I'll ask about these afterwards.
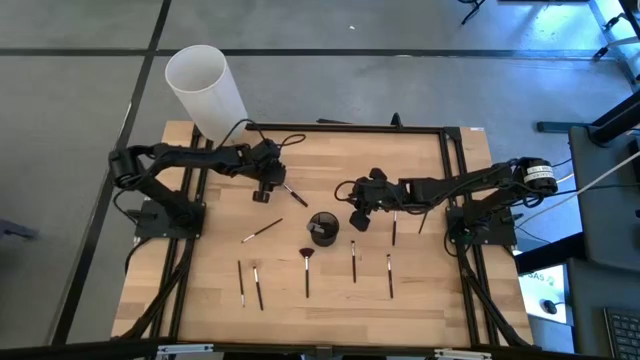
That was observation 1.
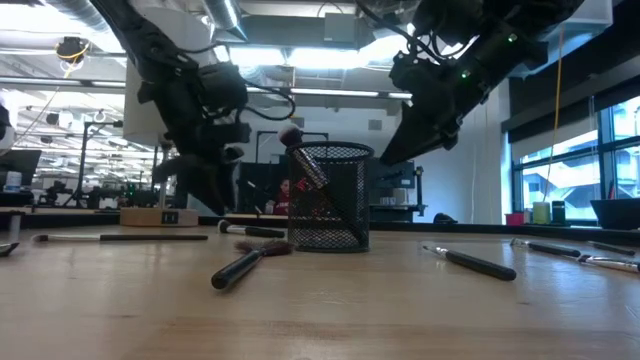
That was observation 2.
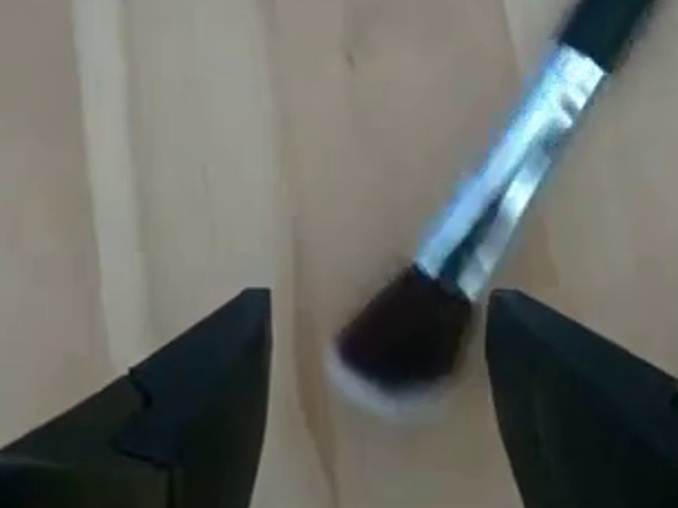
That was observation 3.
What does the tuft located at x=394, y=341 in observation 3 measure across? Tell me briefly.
The tuft located at x=394, y=341 in observation 3: about 0.021 m.
